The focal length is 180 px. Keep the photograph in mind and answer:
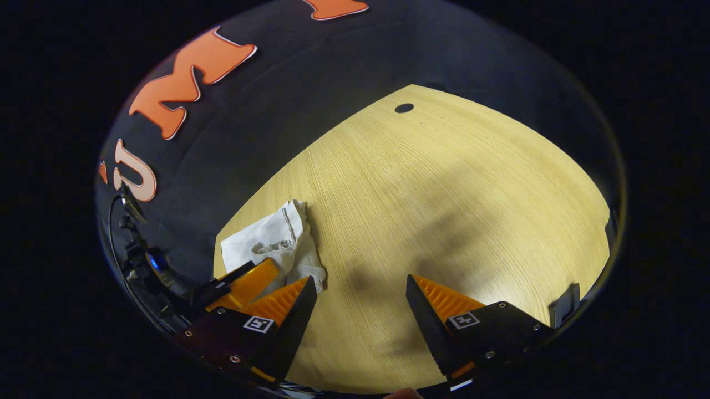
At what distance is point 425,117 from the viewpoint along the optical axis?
0.333 m

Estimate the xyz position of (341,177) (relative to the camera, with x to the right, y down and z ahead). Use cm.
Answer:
(-3.2, -6.5, 38.4)

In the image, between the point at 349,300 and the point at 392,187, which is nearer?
the point at 349,300

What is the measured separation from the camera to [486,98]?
34.4 cm

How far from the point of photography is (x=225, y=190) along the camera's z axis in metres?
0.544

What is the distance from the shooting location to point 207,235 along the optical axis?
65.4 centimetres

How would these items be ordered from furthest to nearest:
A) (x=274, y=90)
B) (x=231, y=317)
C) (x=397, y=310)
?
(x=274, y=90), (x=397, y=310), (x=231, y=317)

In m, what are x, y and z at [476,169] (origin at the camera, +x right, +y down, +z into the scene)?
(0.183, -0.060, 0.221)

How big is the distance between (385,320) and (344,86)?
62.6 centimetres

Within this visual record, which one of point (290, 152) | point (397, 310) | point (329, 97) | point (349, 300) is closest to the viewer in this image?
point (397, 310)

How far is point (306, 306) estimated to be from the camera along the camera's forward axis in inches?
4.49

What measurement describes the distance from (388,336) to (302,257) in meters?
0.201

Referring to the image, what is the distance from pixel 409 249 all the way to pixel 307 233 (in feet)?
0.623

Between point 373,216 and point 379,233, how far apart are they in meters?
0.035

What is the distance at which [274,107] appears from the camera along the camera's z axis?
0.401m

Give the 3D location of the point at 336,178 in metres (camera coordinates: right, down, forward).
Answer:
(-0.044, -0.064, 0.392)

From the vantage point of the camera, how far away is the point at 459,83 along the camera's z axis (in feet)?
1.178

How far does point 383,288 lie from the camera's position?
0.218 m

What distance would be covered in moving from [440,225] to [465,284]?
9.6cm

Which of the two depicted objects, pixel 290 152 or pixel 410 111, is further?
pixel 290 152

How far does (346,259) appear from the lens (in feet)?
0.892

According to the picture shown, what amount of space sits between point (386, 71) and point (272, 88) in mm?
348

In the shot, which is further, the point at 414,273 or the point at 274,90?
the point at 274,90
